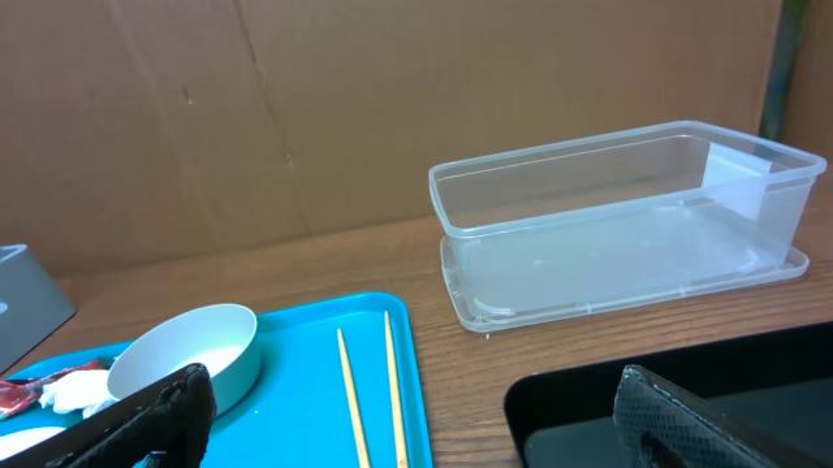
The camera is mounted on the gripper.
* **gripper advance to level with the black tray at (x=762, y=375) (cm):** 14
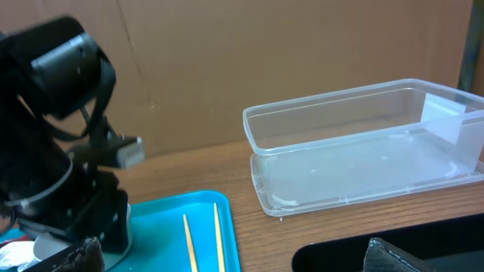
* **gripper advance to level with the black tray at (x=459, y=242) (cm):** 14
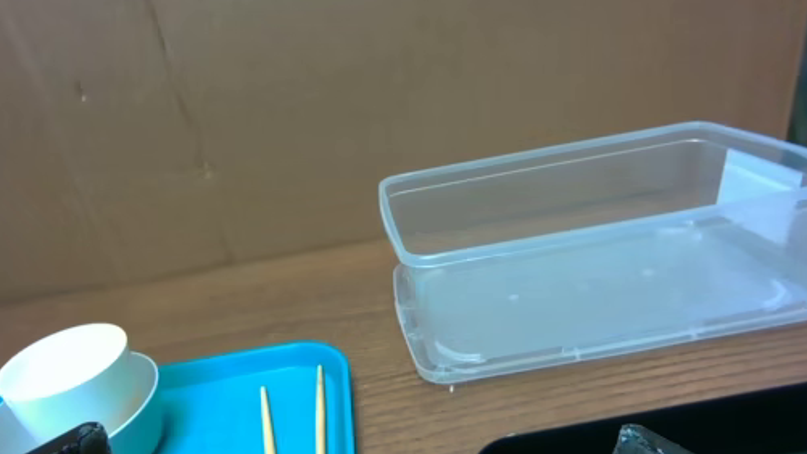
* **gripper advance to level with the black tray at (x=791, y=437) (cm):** 14
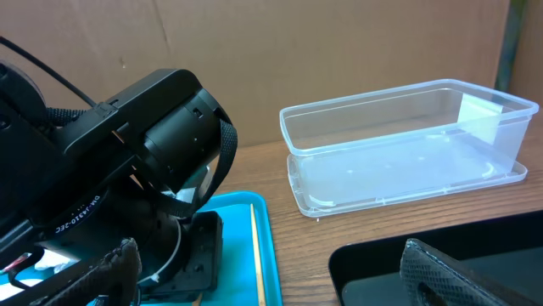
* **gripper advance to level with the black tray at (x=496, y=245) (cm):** 14
